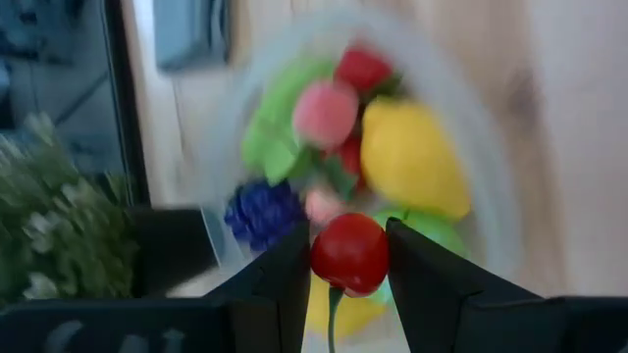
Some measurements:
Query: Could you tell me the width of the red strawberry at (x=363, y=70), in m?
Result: Somewhere near 0.025 m.
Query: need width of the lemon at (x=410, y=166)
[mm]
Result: 41 mm, roughly.
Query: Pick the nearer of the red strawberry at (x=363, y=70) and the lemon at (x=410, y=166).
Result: The lemon is nearer.
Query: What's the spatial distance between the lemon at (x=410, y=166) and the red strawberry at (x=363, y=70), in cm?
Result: My estimate is 5.6 cm.
